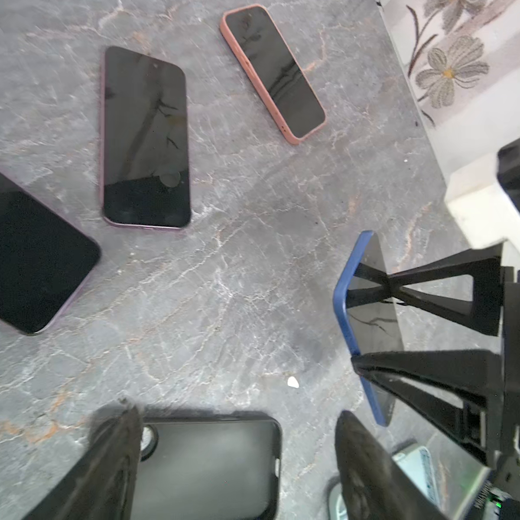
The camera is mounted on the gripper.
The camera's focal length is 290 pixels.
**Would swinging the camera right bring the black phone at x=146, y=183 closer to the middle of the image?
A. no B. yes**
A

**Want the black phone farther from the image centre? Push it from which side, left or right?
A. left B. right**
B

